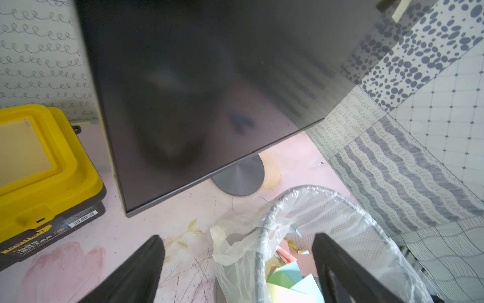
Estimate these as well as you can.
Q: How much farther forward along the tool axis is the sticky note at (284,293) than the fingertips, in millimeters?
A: 59
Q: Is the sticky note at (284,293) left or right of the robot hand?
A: right
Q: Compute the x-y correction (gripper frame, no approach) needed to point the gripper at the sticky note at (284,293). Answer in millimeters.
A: right 62 and down 178
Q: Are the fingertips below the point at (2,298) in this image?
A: no
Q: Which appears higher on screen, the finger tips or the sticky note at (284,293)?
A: the finger tips
